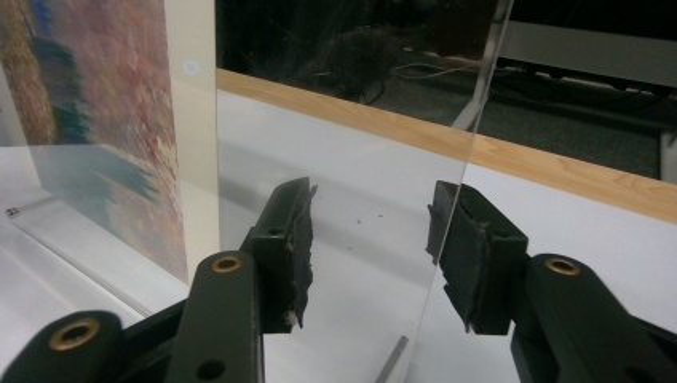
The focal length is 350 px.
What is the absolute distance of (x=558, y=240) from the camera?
10.68 inches

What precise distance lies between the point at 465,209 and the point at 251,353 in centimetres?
5.7

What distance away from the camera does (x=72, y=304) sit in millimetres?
241

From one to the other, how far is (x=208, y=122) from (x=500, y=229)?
8.7 cm

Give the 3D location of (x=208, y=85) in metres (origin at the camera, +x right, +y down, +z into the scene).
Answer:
(-0.037, -0.030, 0.099)

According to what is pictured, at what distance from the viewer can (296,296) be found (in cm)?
7.6

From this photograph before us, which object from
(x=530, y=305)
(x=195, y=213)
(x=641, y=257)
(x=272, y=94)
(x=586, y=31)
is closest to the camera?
(x=530, y=305)

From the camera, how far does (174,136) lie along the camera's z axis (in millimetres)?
127

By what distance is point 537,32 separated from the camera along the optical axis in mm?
1433

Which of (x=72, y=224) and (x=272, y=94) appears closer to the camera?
(x=272, y=94)

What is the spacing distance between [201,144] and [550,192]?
12.10 inches

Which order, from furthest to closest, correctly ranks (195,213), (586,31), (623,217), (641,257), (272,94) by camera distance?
(586,31) > (623,217) > (641,257) > (195,213) > (272,94)

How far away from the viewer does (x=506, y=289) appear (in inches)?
2.91

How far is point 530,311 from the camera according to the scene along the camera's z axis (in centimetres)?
6.6

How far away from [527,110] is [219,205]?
1.834 m

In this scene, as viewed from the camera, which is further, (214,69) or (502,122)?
(502,122)

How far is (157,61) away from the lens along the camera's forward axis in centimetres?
11.3

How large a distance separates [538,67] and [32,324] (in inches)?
83.43

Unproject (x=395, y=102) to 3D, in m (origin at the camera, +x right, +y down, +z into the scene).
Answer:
(0.013, -0.019, 0.076)

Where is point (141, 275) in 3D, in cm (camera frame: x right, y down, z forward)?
(-14.6, 6.3, 25.7)

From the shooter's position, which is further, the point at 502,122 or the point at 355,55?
the point at 502,122

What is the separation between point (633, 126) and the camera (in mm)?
1524

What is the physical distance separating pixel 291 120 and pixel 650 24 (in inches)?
74.16
